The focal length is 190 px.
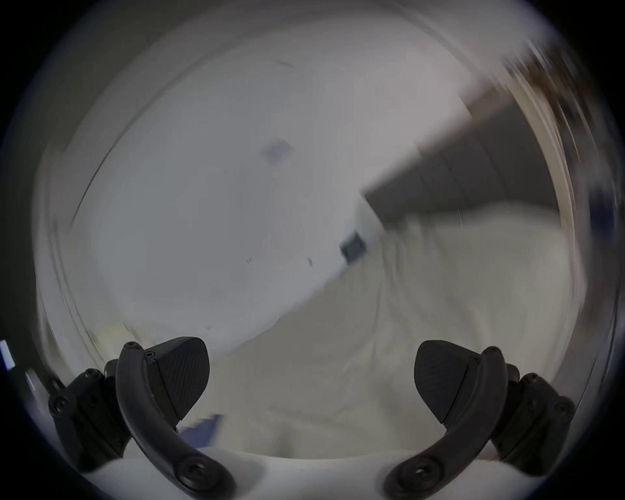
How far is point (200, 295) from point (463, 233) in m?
1.683

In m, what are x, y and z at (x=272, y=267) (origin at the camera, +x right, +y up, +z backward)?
(-0.286, -0.121, -1.308)

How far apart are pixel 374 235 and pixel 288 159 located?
871 mm

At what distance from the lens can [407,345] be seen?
1.284 ft

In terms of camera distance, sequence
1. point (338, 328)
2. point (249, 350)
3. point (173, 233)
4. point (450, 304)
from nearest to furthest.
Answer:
point (450, 304) → point (338, 328) → point (249, 350) → point (173, 233)

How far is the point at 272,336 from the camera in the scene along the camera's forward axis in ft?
3.430

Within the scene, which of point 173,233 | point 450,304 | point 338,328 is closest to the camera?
point 450,304

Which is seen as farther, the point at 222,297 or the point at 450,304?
the point at 222,297

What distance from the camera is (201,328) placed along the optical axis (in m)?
1.274

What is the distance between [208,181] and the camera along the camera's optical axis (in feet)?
4.108

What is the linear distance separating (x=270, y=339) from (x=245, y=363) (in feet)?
0.698

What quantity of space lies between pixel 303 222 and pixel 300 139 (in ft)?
2.213

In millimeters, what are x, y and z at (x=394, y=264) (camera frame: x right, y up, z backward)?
(402, -68, -849)

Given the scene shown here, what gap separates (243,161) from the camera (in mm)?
1263

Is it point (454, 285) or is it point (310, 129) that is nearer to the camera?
point (454, 285)

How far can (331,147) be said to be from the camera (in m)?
1.307

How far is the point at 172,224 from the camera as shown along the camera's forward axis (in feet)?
4.073

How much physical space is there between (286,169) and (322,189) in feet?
1.035

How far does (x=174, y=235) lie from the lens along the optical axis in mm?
1246

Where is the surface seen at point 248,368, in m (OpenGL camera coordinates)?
(-0.317, -0.588, -0.763)

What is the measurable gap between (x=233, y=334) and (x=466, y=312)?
147.9cm

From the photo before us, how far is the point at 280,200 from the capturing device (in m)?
1.299

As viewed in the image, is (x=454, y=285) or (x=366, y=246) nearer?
(x=454, y=285)
